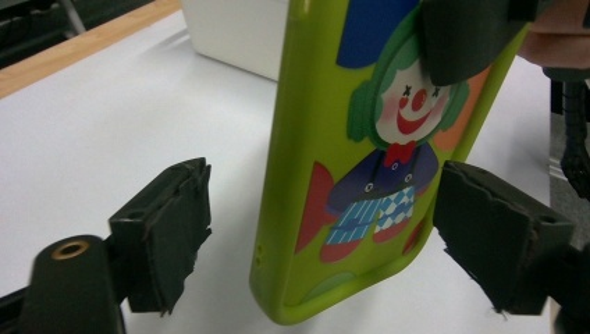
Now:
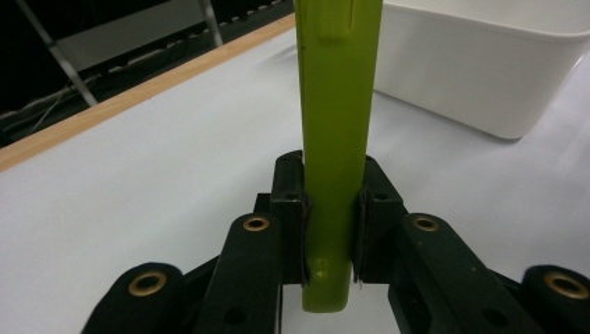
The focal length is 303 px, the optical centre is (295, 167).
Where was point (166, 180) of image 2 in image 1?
[46, 204]
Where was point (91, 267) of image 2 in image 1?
out of view
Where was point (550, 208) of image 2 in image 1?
hidden
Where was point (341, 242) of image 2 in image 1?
moved
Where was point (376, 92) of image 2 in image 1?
[274, 81]
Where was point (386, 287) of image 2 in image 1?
hidden
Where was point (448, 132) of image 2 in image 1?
hidden
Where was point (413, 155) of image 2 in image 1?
hidden
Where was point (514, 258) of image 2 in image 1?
hidden
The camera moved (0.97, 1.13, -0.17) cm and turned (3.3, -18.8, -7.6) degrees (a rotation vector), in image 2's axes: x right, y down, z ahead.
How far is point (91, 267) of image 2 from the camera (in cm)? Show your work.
In image 1: out of view, so can't triangulate
Depth ≈ 22.2 cm
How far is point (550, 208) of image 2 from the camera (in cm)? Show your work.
In image 1: hidden, so can't triangulate
Depth ≈ 21.1 cm
